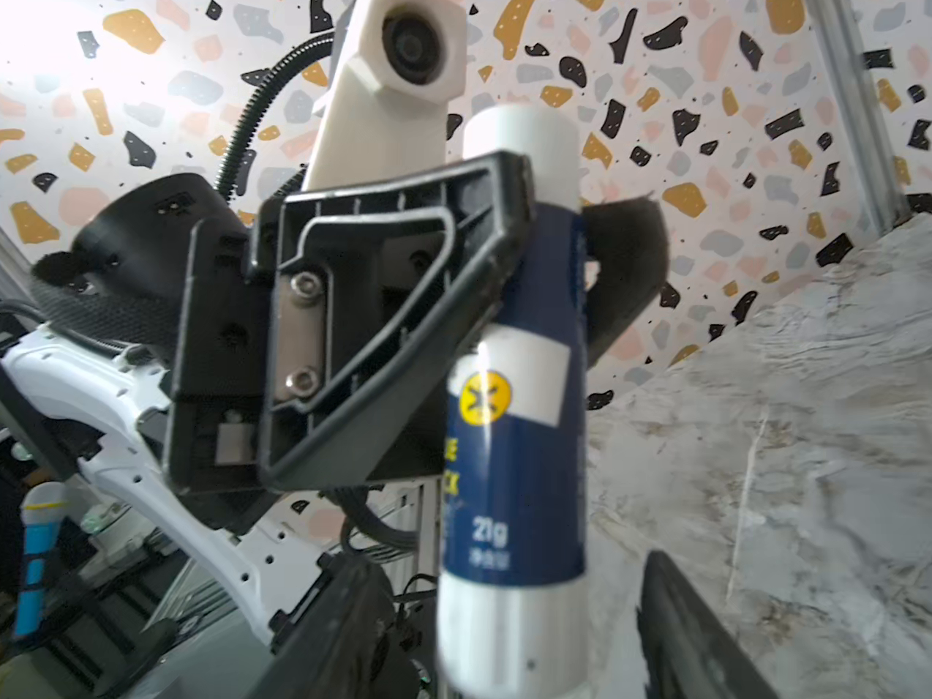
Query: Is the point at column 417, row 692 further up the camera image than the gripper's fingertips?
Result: no
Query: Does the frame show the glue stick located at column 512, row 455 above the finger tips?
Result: yes
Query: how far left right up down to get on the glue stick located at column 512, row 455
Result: right by 0.002 m, up by 0.031 m
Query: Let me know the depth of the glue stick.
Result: 0.079 m
